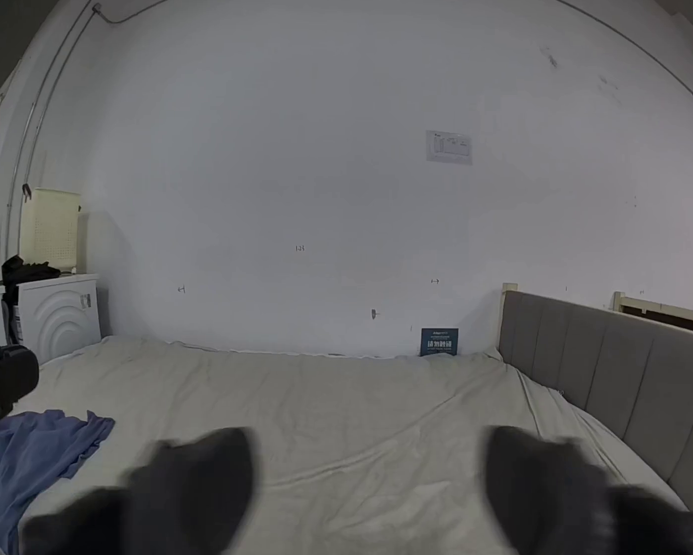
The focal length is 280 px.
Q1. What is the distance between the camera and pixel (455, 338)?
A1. 121.5 centimetres

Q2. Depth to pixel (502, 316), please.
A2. 110.2 centimetres

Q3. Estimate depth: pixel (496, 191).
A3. 117.7 centimetres

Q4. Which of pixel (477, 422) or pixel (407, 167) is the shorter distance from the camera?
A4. pixel (477, 422)

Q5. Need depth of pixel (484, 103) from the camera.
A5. 115.3 centimetres

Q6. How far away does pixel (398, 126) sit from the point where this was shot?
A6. 119.5 centimetres

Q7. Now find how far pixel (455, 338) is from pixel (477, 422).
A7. 66.9 centimetres

